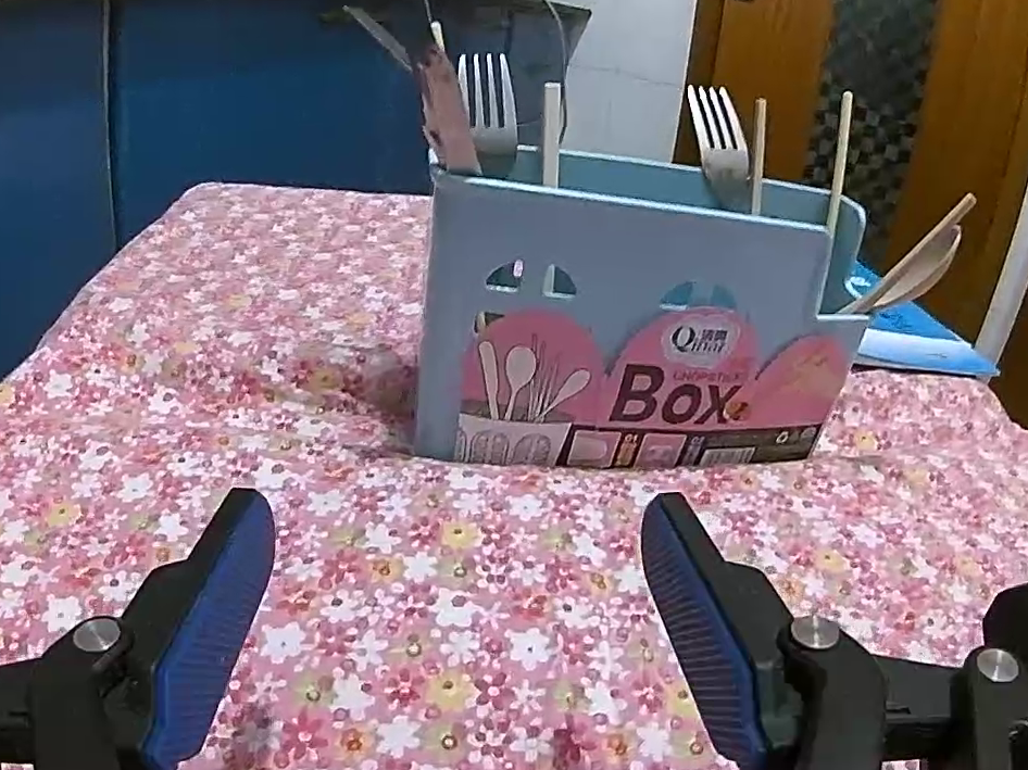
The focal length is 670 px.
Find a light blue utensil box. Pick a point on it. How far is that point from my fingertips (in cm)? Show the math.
Where the fingertips would meet: at (464, 504), depth ≈ 13.1 cm
Light blue utensil box: at (610, 318), depth ≈ 23.1 cm
Forward = object depth - fingertip depth = 23.1 - 13.1 = 10.0 cm
Right of the fingertips ≈ 5.1 cm
Down from the fingertips ≈ -3.9 cm
Total distance = √(forward² + right² + down²) = √(10.0² + 5.1² + (-3.9)²) = 11.9 cm
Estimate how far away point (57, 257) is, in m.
0.518
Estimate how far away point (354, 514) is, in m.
0.221
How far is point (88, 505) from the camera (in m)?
0.205
